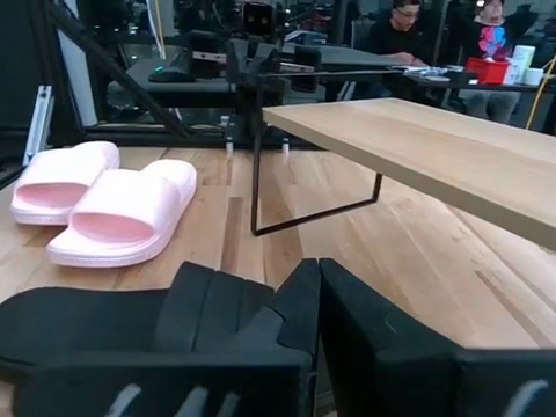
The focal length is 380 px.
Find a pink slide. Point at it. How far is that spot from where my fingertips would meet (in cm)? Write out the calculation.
Where the fingertips would meet: pixel (323, 273), depth ≈ 10.9 cm
Pink slide: pixel (125, 214), depth ≈ 37.6 cm
Ahead = object depth − fingertip depth = 37.6 − 10.9 = 26.7 cm
Right of the fingertips ≈ -17.3 cm
Down from the fingertips ≈ -1.4 cm
Total distance = √(ahead² + right² + down²) = √(26.7² + (-17.3)² + (-1.4)²) = 31.8 cm
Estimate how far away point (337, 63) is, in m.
0.993
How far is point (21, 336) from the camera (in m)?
0.250
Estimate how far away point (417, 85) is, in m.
2.382
